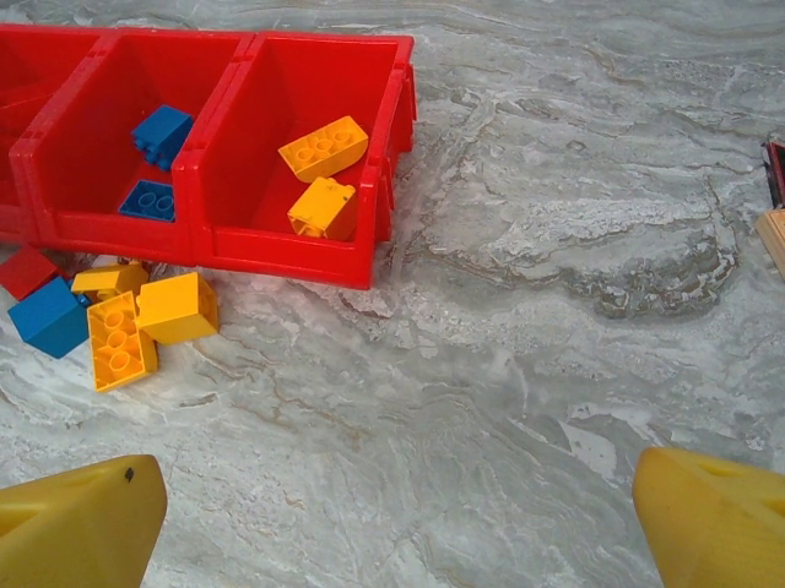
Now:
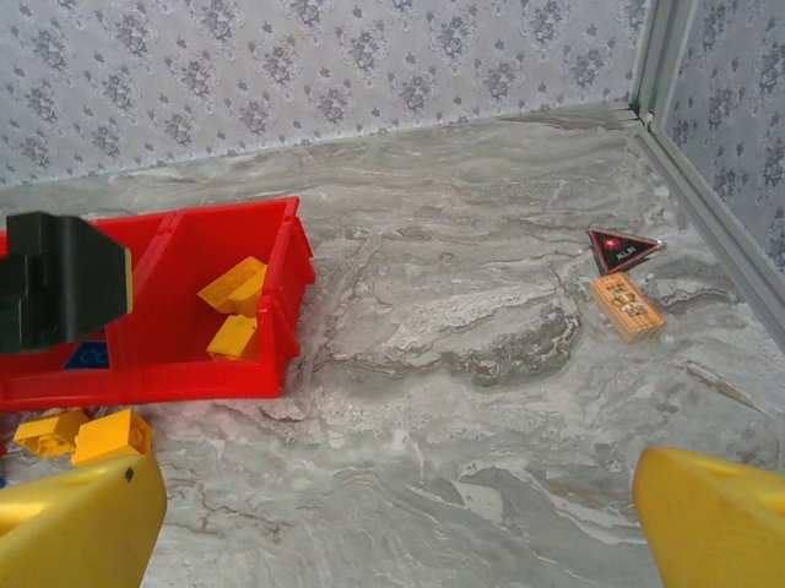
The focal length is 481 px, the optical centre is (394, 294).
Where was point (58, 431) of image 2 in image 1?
[119, 287]
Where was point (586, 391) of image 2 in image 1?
[734, 347]
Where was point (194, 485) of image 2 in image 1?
[264, 370]
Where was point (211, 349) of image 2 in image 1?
[292, 215]
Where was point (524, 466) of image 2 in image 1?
[646, 420]
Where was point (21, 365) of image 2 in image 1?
[73, 200]
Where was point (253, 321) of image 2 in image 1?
[345, 190]
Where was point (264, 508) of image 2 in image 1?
[342, 411]
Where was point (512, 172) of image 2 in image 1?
[672, 45]
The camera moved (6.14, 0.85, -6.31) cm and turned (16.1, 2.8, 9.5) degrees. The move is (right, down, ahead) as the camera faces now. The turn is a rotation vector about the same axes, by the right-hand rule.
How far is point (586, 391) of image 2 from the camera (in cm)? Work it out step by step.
Match in image 1: (734, 347)
Lens distortion: small
Without the rotation = (734, 347) rotated by (-16.1, -2.8, -9.5) degrees = (733, 429)
Shift in x = 733 - 586 = 147 px
Pixels from centre = 733 - 394 = 339 px
Depth = (focal length * move right - pixels from centre * move ahead) / shift = (481 * 6.14 - 339 * (-6.31)) / 147 = (2953.34 - (-2139.09)) / 147 = 5092.43 / 147 = 34.6 cm
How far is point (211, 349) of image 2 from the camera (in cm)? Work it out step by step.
Match in image 1: (292, 215)
Lens distortion: small
Without the rotation = (292, 215) rotated by (-16.1, -2.8, -9.5) degrees = (267, 371)
Shift in x = 267 - 211 = 56 px
Pixels from centre = 267 - 394 = -127 px
Depth = (focal length * move right - pixels from centre * move ahead) / shift = (481 * 6.14 - (-127) * (-6.31)) / 56 = (2953.34 - 801.37) / 56 = 2151.97 / 56 = 38.4 cm
